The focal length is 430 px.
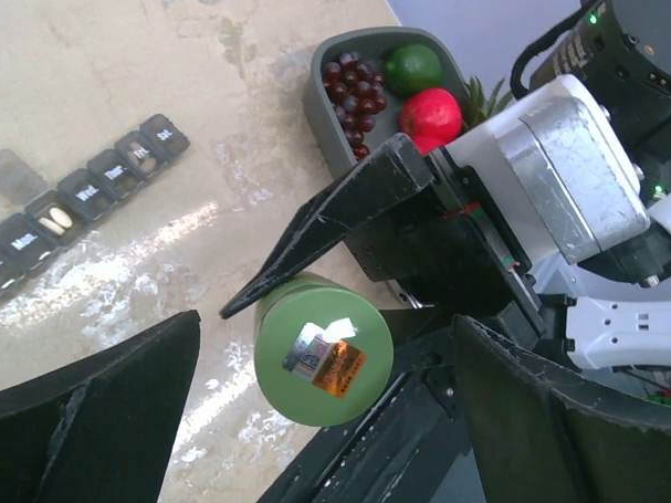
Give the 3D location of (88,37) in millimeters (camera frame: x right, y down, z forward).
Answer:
(-227, -197, 398)

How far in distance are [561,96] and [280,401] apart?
0.128m

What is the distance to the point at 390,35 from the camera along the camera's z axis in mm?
536

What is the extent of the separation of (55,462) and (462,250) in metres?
0.145

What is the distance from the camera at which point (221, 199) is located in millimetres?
431

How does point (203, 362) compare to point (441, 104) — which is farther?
point (441, 104)

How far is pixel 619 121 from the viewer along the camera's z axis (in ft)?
0.570

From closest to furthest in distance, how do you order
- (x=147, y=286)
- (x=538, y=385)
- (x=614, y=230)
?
(x=538, y=385) → (x=614, y=230) → (x=147, y=286)

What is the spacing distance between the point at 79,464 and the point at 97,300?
0.310m

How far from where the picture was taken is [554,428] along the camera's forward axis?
0.073 metres

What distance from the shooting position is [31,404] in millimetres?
73

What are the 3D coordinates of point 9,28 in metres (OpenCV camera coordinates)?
(-0.273, -0.187, 0.366)

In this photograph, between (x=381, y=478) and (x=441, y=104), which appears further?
(x=441, y=104)

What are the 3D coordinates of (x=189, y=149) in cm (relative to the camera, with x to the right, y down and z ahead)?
(-14.3, -10.0, 42.5)

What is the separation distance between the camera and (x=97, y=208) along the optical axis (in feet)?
1.151

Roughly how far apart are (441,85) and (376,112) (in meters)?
0.139

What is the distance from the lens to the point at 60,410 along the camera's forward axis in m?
0.075

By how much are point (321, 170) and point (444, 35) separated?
1.129ft

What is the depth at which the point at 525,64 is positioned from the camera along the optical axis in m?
0.223

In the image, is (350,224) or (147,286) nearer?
(350,224)

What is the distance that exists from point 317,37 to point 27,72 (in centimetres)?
32.5

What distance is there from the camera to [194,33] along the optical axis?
1.497ft

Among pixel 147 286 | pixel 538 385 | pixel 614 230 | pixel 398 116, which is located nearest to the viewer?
pixel 538 385
